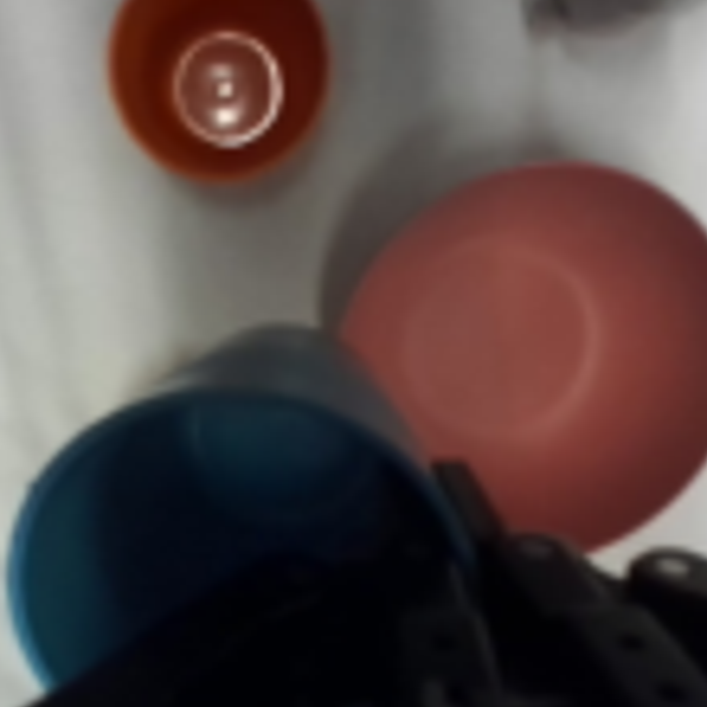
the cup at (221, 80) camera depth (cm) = 36
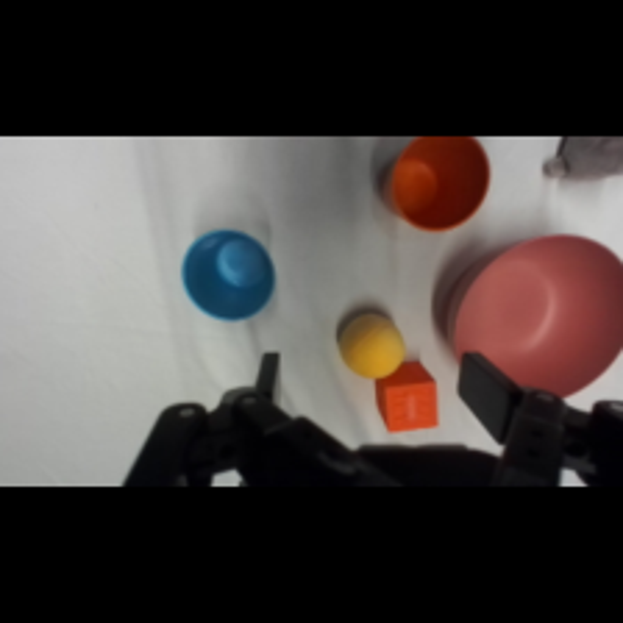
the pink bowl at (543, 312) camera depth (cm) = 38
